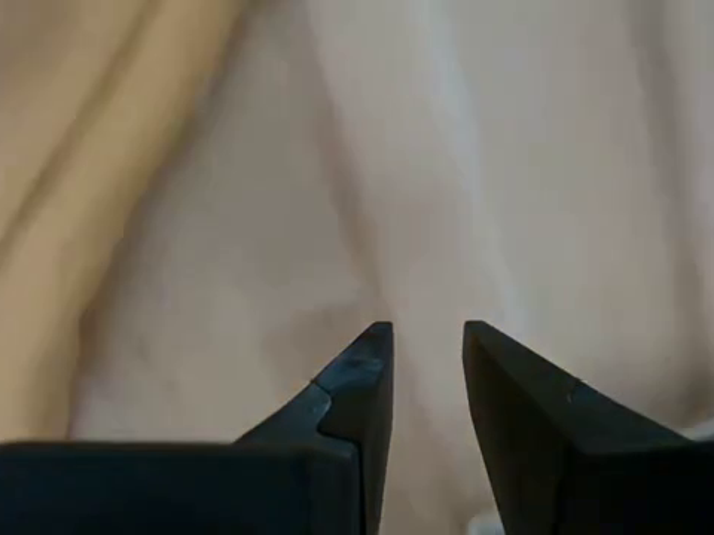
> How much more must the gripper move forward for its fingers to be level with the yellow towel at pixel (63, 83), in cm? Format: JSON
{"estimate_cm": 4.5}
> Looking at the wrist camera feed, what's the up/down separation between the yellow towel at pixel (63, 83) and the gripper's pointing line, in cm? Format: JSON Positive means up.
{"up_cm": 5.7}
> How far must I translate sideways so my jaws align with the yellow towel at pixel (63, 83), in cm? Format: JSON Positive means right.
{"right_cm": -10.0}
